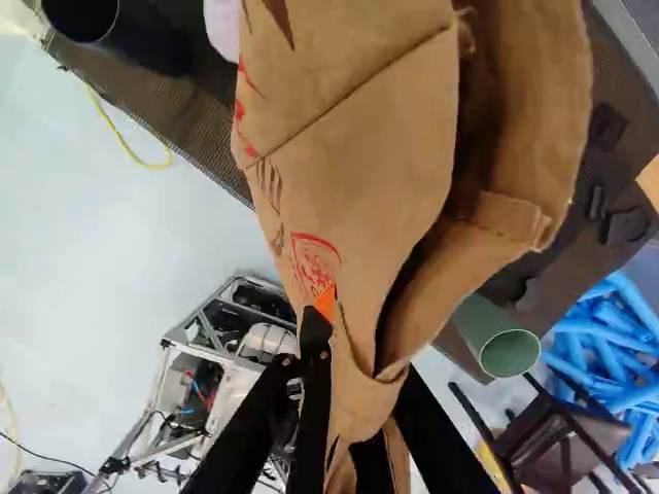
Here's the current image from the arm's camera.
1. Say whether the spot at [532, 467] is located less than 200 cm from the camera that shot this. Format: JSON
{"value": true}
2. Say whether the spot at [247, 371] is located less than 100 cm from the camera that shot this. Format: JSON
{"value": true}
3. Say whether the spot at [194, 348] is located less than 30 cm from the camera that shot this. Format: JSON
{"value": false}
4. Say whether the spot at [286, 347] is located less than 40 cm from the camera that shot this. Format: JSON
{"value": false}
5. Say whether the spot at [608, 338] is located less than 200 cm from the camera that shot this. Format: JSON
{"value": true}
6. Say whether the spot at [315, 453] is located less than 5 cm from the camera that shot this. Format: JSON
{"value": false}
